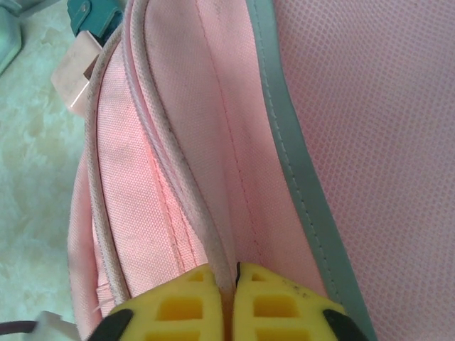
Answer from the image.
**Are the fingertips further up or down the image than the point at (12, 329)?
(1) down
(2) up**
2

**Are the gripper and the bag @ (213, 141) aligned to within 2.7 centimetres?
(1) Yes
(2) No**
2

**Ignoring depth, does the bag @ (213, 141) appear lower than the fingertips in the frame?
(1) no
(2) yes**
1

